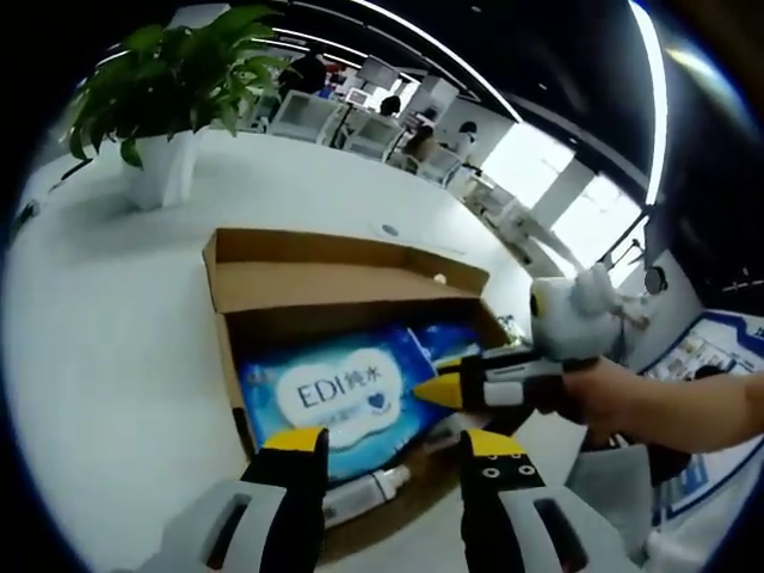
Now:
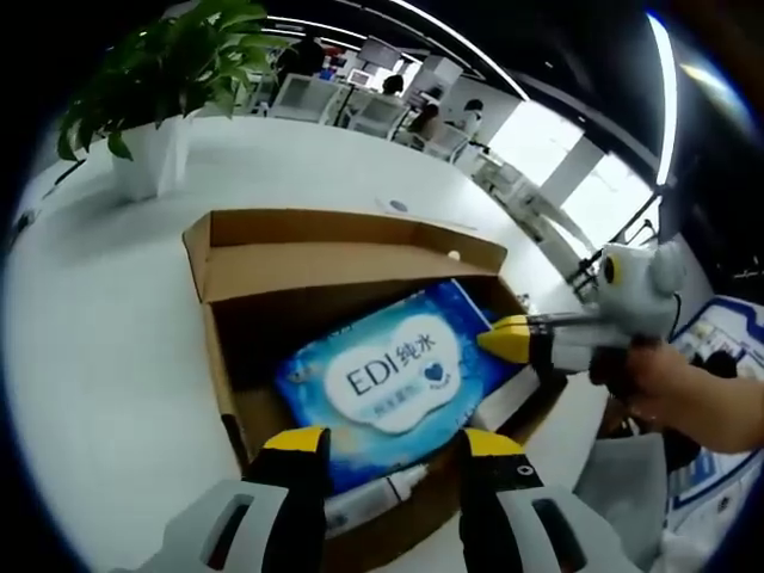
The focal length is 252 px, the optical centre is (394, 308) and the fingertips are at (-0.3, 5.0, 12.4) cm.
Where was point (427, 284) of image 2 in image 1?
[413, 306]
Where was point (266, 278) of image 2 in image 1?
[272, 294]
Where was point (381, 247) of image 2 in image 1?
[373, 269]
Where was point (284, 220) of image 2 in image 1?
[286, 241]
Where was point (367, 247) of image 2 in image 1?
[360, 269]
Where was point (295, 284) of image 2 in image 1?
[298, 301]
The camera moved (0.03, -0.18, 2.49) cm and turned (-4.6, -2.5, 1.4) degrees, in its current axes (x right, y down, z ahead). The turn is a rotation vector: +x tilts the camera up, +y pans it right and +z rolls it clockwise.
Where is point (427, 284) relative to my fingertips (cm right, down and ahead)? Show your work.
Same point in image 1: (413, 306)
Lens distortion: small
Without the rotation = (413, 306) rotated by (4.6, 2.5, -1.4) degrees = (424, 285)
Shift in x = 424 − 427 = -3 px, too small to triangulate
Depth by eye ≈ 22.0 cm
Right of the camera = (x − centre x) × depth ÷ focal length = (427 − 394) × 22.0 ÷ 252 = 2.9 cm
Down from the camera = (y − centre y) × depth ÷ focal length = (284 − 308) × 22.0 ÷ 252 = -2.1 cm
Offset = (right, down, depth) − fingertips = (2.9, -2.1, 22.0) − (-0.3, 5.0, 12.4) = (3.2, -7.1, 9.6) cm
Between the fingers? no
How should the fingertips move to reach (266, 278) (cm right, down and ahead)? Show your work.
Same point in image 1: (272, 294)
Lens distortion: small
Without the rotation = (272, 294) rotated by (4.6, 2.5, -1.4) degrees = (284, 277)
Shift in x = 284 − 266 = 18 px
Pixels from centre = 284 − 394 = -110 px
Depth = (focal length × move right − pixels from centre × move ahead) ÷ shift = (252 × 0.03 − (-110) × 2.49) ÷ 18 = (7.56 − (-273.9)) ÷ 18 = 281.46 ÷ 18 = 15.6 cm
Right of the camera ≈ -8.7 cm
Down from the camera ≈ -2.1 cm
Offset = (right, down, depth) − fingertips = (-8.7, -2.1, 15.6) − (-0.3, 5.0, 12.4) = (-8.4, -7.1, 3.2) cm
Between the fingers? no
